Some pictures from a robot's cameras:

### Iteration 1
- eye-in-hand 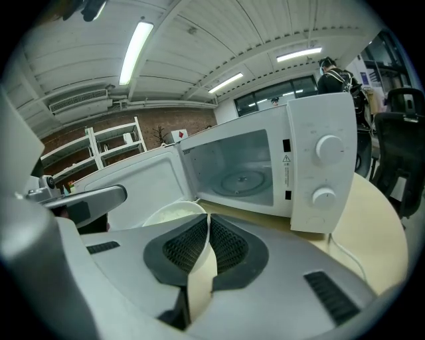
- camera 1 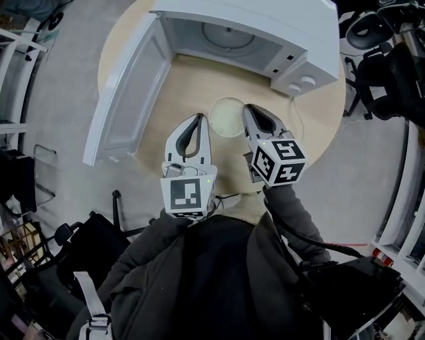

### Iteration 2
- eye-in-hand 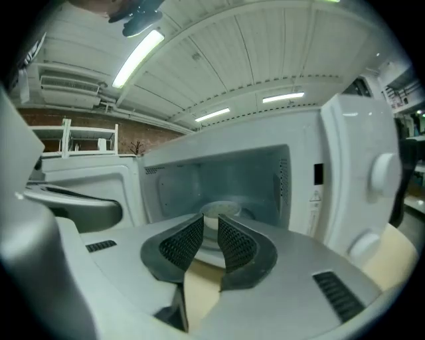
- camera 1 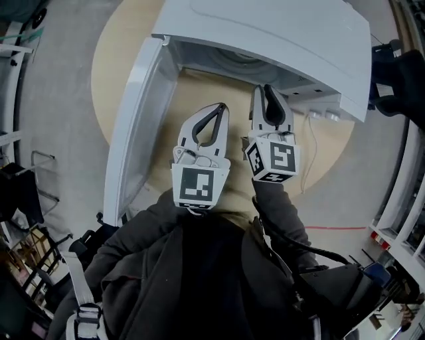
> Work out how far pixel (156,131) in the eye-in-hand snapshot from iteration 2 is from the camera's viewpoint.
128.1 inches
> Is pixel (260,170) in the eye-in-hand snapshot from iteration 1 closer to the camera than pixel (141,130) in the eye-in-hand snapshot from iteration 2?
yes
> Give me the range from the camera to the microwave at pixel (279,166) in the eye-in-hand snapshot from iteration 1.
7.0 inches
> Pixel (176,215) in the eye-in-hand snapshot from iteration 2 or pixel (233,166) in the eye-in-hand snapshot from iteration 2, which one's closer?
pixel (176,215) in the eye-in-hand snapshot from iteration 2
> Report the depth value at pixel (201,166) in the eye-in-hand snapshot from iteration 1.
17.9 inches
